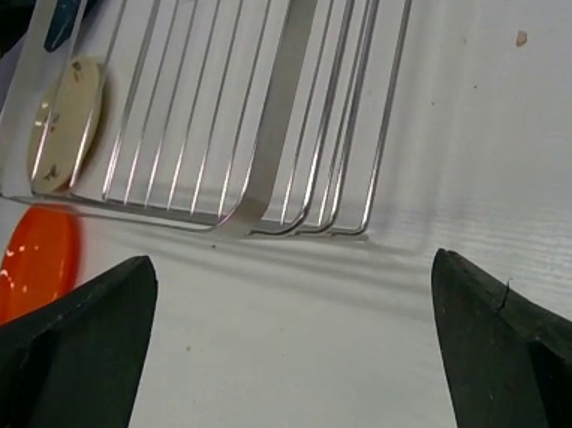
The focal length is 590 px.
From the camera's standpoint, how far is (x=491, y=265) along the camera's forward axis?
25.2 cm

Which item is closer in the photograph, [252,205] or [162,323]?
[252,205]

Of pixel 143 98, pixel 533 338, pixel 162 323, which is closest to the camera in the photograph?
pixel 533 338

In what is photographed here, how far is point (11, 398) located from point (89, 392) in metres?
0.027

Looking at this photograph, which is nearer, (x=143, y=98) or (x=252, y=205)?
(x=252, y=205)

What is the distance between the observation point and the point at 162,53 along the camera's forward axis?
51.9cm

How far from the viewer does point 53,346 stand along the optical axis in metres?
0.093

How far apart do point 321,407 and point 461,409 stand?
194 millimetres

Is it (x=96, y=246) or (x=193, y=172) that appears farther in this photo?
(x=96, y=246)

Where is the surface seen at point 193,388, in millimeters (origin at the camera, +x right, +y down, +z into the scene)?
(-58, 110, 382)

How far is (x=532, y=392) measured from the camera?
0.080 m

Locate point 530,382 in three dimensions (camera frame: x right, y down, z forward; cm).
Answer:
(3.3, 2.3, 8.0)

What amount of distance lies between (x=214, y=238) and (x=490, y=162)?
202mm

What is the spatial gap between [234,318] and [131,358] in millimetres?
240

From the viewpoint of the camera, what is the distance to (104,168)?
55.4cm

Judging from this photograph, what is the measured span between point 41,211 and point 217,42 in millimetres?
286

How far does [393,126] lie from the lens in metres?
0.310

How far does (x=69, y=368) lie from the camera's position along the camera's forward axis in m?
0.099

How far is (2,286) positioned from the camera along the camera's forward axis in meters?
0.631

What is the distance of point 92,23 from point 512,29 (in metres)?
0.526

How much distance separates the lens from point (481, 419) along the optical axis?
0.105 metres

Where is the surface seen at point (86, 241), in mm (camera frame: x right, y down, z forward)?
(-180, 25, 545)

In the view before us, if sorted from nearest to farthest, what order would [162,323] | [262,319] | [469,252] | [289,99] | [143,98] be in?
[289,99]
[469,252]
[262,319]
[162,323]
[143,98]
